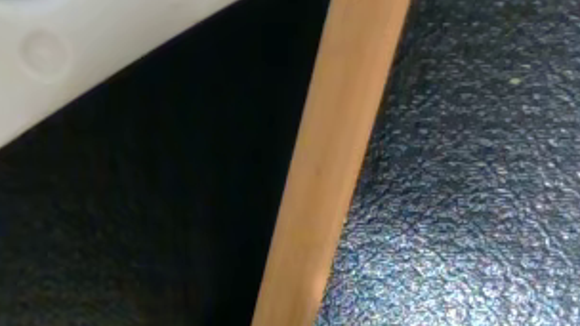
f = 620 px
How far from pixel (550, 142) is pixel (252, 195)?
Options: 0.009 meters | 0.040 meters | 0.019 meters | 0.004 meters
0.040 meters
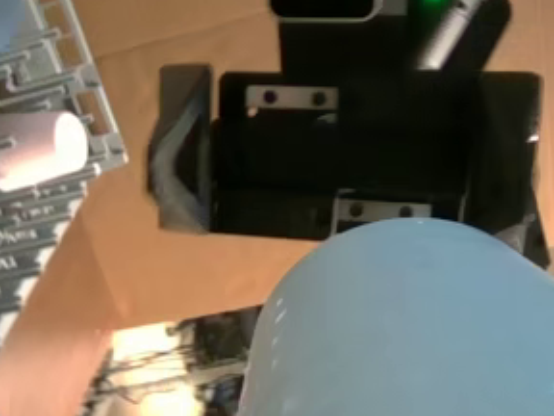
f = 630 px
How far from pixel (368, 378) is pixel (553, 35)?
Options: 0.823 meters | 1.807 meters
0.823 meters
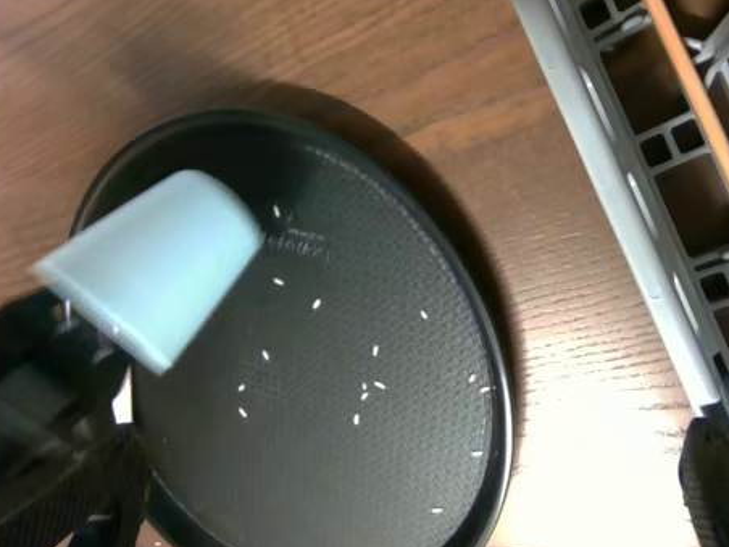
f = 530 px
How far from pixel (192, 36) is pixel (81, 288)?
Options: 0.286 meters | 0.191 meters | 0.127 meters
0.191 meters
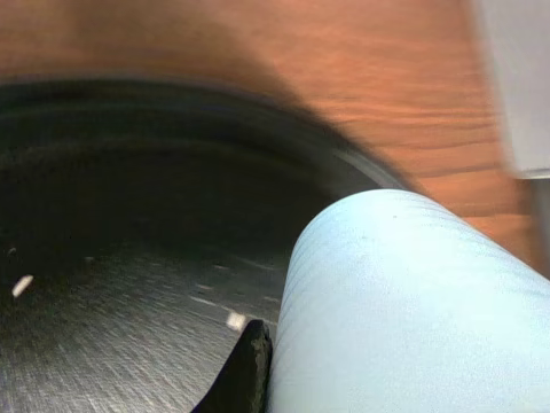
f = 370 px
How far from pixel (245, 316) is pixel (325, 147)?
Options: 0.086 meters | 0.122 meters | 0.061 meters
0.086 meters
